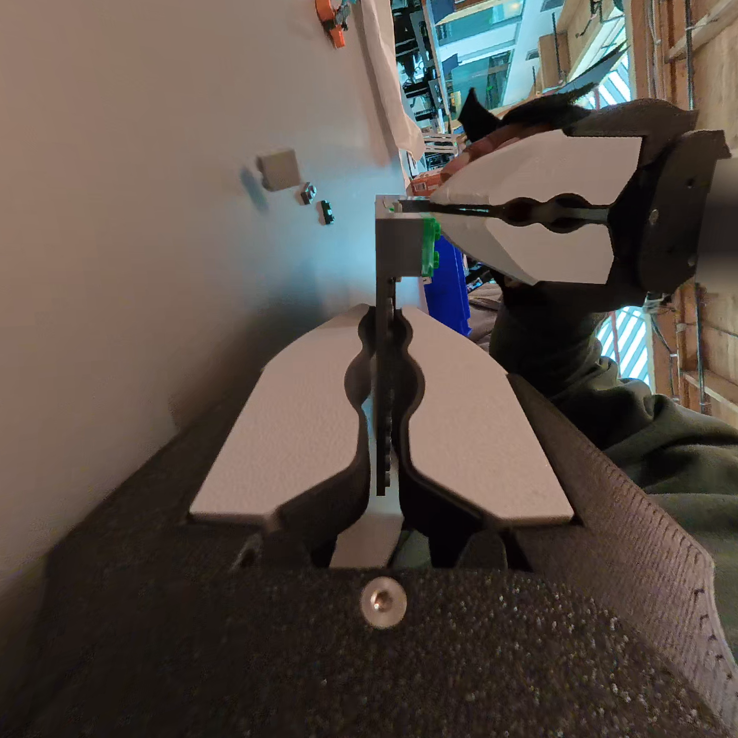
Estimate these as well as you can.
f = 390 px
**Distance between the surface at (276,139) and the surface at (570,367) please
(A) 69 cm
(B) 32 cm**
(B) 32 cm

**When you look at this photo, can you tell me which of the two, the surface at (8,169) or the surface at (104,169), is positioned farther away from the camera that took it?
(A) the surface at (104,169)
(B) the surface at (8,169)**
(A) the surface at (104,169)

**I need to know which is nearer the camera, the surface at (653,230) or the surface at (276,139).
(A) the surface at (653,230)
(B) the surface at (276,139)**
(A) the surface at (653,230)

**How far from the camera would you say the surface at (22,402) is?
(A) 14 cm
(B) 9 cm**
(B) 9 cm

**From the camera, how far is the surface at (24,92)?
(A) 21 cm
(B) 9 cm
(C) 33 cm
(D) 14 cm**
(B) 9 cm

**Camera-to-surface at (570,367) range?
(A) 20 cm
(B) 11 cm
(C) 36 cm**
(C) 36 cm

